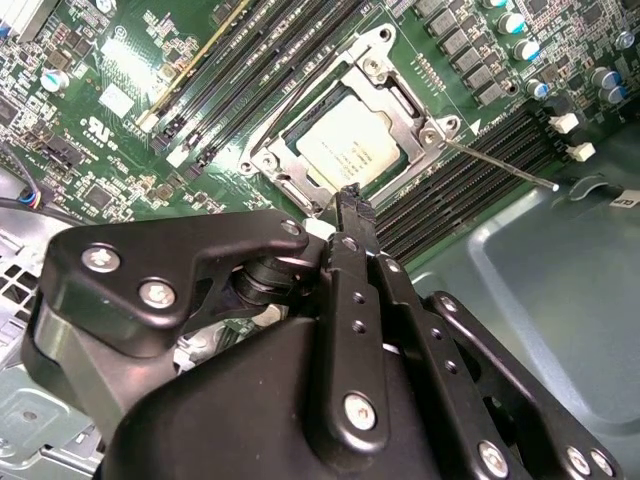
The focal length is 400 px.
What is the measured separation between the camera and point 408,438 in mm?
73

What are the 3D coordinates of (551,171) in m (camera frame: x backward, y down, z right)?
(-0.214, -0.036, 0.127)

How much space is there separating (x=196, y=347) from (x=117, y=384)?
258 millimetres

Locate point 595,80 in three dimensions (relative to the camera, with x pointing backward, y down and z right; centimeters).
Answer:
(-19.0, -7.6, 13.4)

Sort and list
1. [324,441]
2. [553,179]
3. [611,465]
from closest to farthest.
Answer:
[324,441]
[611,465]
[553,179]

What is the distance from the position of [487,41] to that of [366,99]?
2.40 inches

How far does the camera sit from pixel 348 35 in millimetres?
179

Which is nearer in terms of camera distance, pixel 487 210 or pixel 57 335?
pixel 57 335

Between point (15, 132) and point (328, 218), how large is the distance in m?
0.169

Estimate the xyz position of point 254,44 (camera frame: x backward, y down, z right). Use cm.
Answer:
(-17.9, -8.7, -2.9)

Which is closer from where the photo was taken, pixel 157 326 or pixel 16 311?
pixel 157 326

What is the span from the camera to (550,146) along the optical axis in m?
0.202

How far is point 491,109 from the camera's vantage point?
198 millimetres

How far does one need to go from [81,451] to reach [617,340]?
0.867 feet

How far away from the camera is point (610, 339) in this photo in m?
0.150

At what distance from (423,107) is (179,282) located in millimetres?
154

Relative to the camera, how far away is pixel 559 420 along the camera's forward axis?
9.1 cm

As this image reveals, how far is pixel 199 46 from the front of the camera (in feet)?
0.593

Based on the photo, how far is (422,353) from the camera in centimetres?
8.9

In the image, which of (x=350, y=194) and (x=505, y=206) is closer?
(x=350, y=194)

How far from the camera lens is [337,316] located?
0.086 metres

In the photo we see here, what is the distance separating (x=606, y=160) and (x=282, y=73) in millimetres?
170

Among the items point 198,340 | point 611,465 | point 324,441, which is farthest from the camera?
point 198,340
